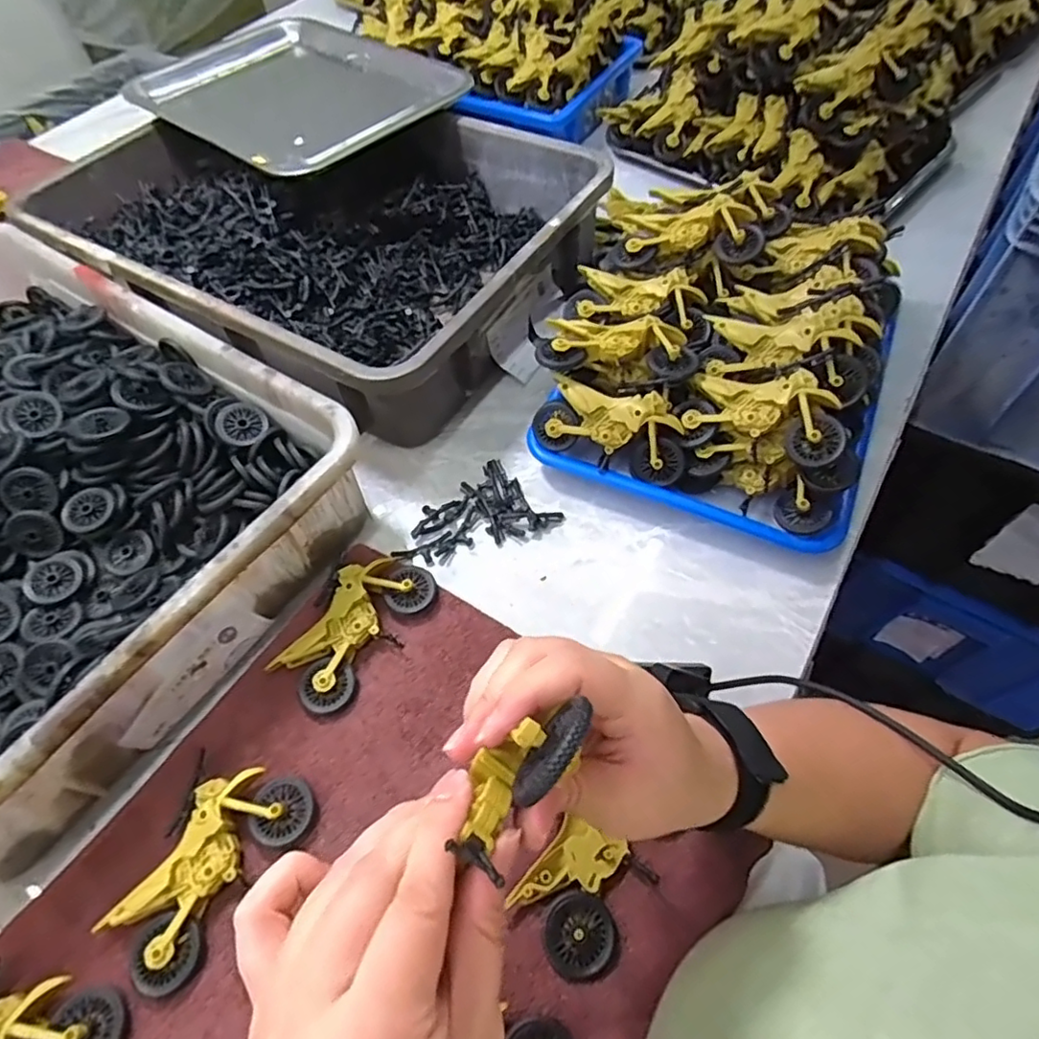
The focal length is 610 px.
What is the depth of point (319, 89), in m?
0.676
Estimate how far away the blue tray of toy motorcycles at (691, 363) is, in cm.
49.6
